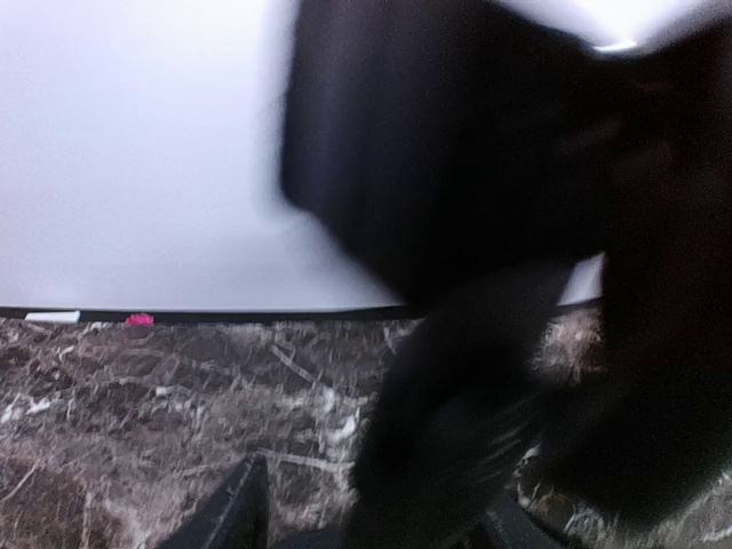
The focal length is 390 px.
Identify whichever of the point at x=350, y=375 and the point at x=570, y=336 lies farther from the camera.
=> the point at x=570, y=336
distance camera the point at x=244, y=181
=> 0.265 meters
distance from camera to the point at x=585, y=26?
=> 0.227 meters
